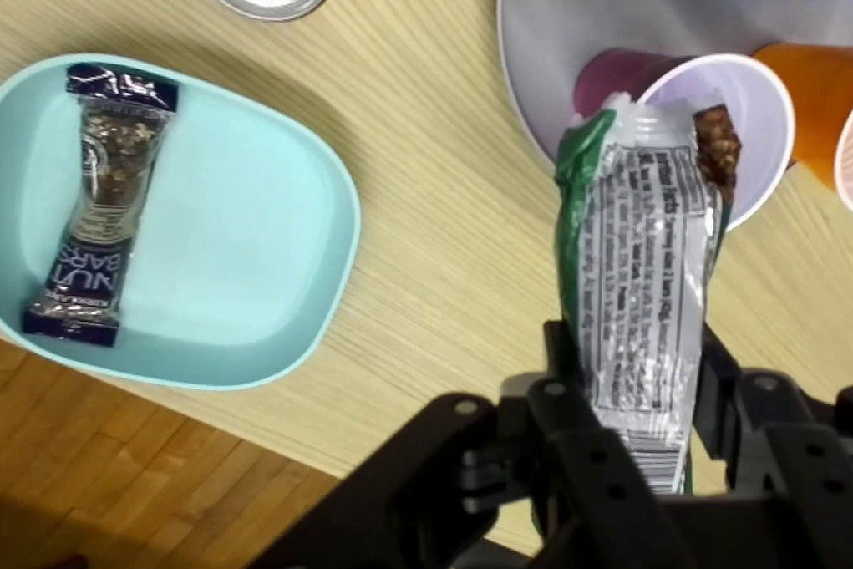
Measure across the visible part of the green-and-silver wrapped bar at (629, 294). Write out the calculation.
True size ≈ 3.2 cm
Edges: (560, 294), (705, 294)
Size in the image = 705 − 560 = 145 px
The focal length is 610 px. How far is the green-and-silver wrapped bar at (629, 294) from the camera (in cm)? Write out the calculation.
Depth = focal length × true size / size in the image = 610 × 3.2 / 145 = 13.5 cm
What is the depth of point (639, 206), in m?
0.13
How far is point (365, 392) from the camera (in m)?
0.46
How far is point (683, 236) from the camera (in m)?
0.13
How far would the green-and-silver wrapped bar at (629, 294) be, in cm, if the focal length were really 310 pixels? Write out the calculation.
Depth = focal length × true size / size in the image = 310 × 3.2 / 145 = 6.8 cm
